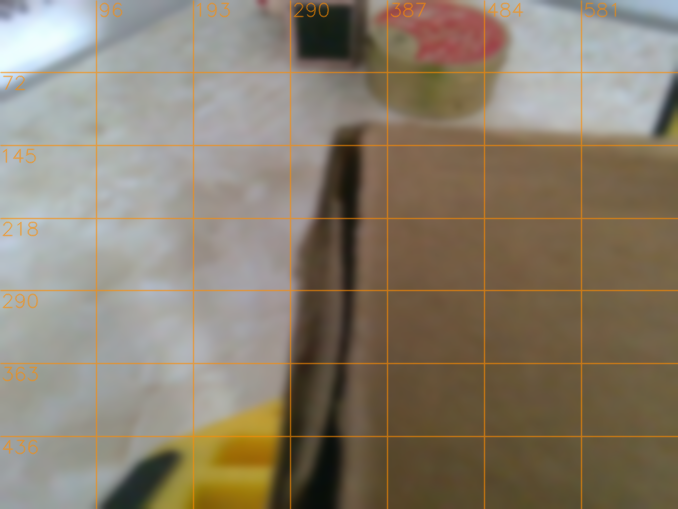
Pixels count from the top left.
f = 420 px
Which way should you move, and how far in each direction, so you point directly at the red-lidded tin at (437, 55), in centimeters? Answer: 6.5 cm right, 7.2 cm up
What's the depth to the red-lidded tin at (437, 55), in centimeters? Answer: 26.7 cm
